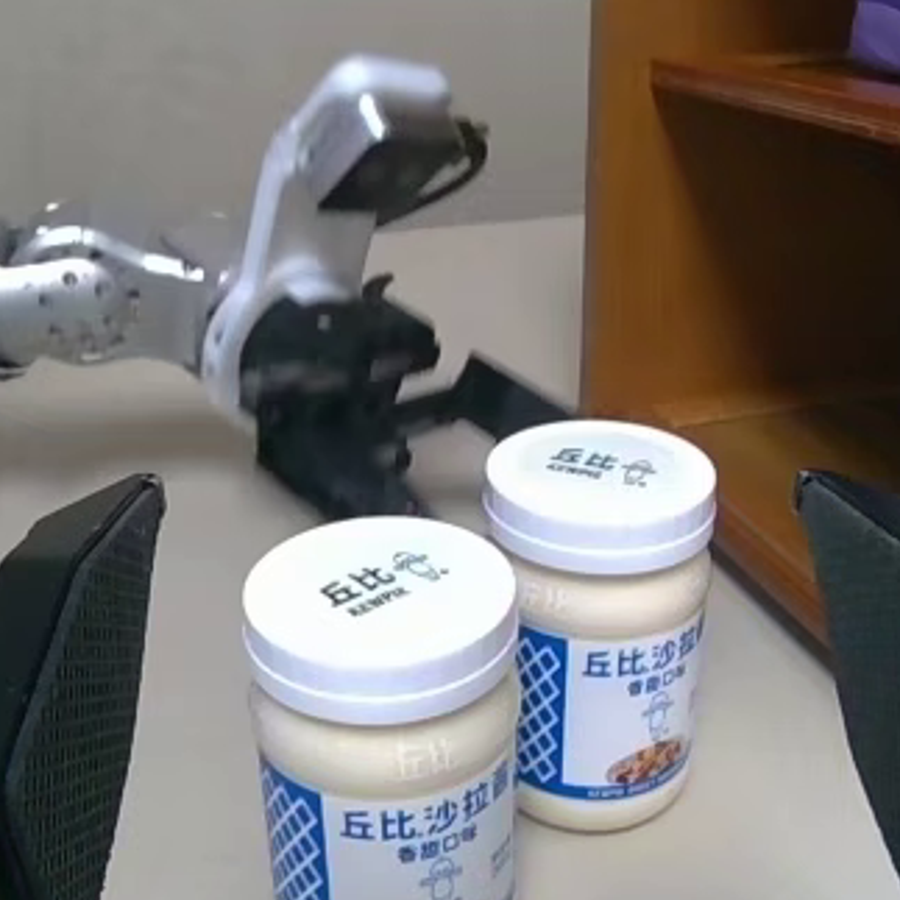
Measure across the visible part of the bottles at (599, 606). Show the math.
True size ≈ 10.0 cm
Endpoints: (599, 422), (599, 831)
Apparent size = 831 − 422 = 409 px
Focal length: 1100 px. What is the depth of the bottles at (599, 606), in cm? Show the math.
Distance = focal length × true size ÷ apparent size = 1100 × 10.0 ÷ 409 = 26.9 cm
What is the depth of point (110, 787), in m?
0.088
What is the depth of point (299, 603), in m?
0.213
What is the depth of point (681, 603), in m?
0.248
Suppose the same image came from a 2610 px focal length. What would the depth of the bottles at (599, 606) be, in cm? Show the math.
Distance = focal length × true size ÷ apparent size = 2610 × 10.0 ÷ 409 = 63.8 cm
